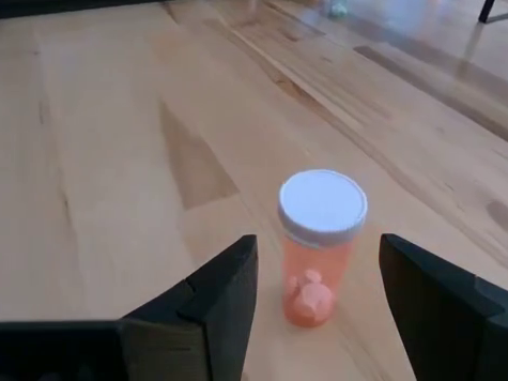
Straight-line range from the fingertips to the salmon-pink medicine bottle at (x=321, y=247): 0.4 in.
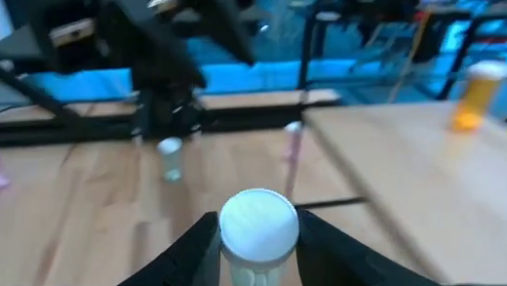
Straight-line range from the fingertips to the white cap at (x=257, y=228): 0.4 in.
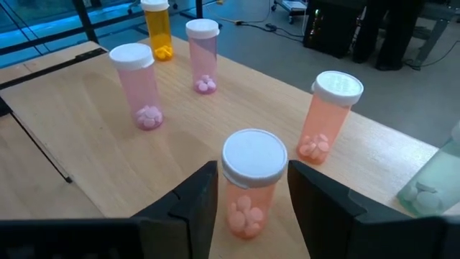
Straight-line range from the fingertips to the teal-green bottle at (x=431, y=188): 4.1 in.
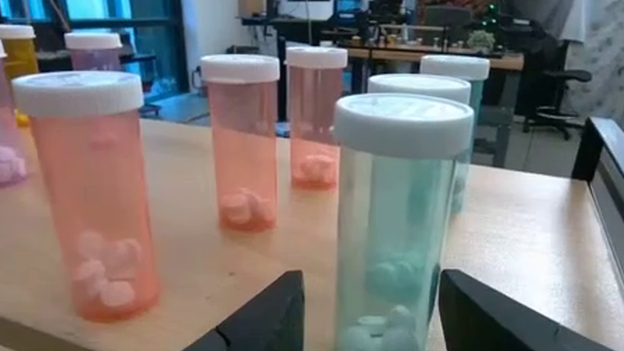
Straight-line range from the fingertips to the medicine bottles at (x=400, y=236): 1.0 in.
